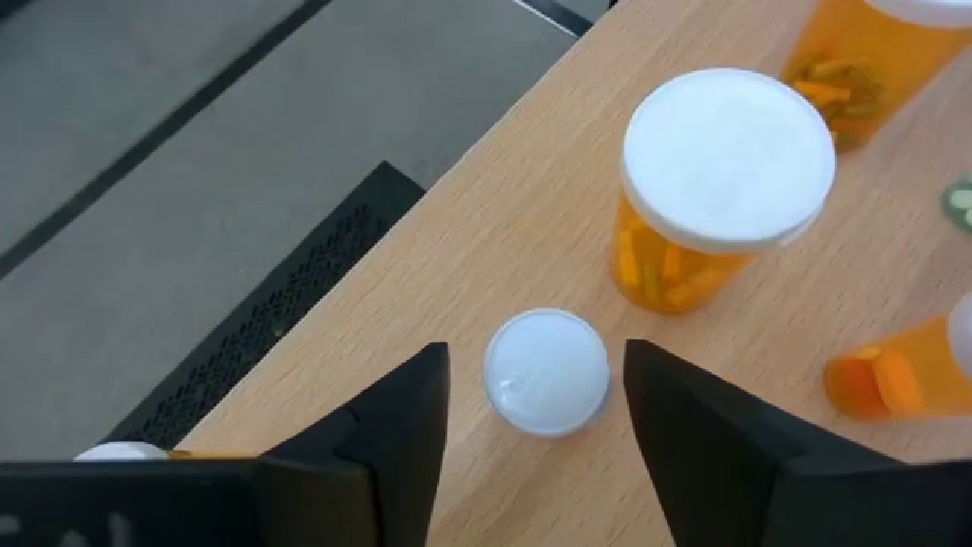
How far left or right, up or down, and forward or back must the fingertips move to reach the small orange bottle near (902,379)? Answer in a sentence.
In gripper coordinates, the offset from the fingertips to the small orange bottle near (902,379) is 0.091 m to the right, 0.008 m down and 0.007 m forward.
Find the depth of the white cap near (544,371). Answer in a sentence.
The depth of the white cap near (544,371) is 0.099 m.
